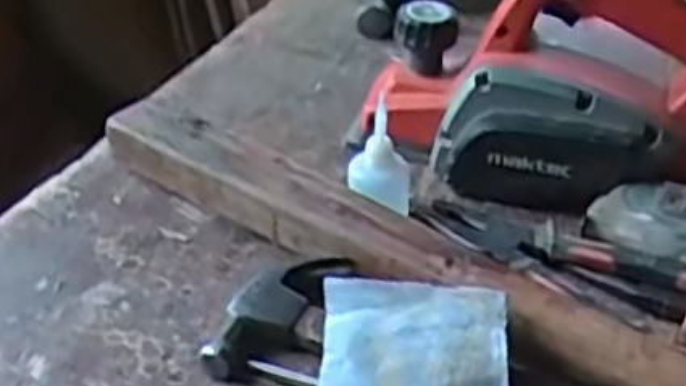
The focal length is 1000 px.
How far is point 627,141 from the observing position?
605mm

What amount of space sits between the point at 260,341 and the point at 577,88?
0.824 feet

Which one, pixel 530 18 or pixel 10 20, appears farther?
pixel 10 20

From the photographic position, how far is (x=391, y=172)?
613mm

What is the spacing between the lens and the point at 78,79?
1.946 metres

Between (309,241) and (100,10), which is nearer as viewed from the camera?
(309,241)

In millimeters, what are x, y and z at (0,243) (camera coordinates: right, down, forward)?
(-207, 31, 620)

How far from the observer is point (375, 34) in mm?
831

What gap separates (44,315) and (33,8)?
1425 millimetres

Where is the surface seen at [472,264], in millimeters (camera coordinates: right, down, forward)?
(71, 39, 545)

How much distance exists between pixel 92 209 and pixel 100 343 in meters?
0.127

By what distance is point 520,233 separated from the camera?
591 millimetres

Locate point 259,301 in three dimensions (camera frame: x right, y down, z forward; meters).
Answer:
(-0.045, 0.059, 0.545)

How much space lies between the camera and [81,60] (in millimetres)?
1913

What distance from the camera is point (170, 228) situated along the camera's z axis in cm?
63.2

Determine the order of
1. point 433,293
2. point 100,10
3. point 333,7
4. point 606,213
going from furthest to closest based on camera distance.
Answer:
point 100,10 → point 333,7 → point 606,213 → point 433,293

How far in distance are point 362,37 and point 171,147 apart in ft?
0.825

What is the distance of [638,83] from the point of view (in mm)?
623

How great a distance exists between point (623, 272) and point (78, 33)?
4.932 ft

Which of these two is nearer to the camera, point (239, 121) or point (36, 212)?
point (36, 212)

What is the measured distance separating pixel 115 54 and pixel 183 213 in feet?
4.328

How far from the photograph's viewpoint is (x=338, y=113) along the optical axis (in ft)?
2.398

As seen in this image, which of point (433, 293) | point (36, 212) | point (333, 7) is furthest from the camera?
point (333, 7)
